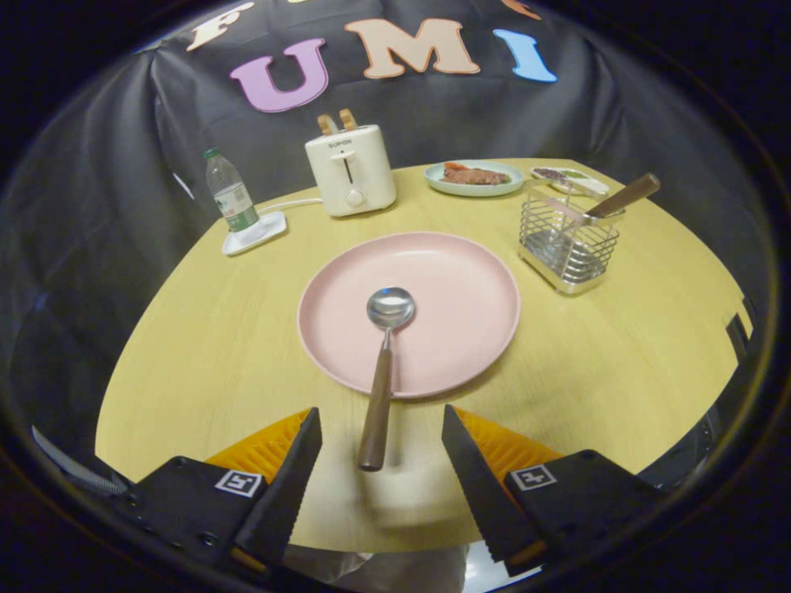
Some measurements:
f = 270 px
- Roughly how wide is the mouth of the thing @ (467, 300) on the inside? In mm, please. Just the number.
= 203
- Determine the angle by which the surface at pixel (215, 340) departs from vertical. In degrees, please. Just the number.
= 90
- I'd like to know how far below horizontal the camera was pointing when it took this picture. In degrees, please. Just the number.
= 46
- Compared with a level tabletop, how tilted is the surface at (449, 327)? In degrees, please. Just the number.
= 2
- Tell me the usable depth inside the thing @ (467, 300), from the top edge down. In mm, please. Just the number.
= 24
